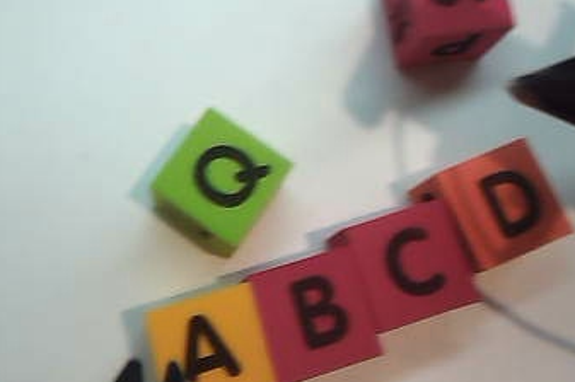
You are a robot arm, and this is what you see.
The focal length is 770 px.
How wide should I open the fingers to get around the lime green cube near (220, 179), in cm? 5.3
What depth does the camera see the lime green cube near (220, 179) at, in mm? 372
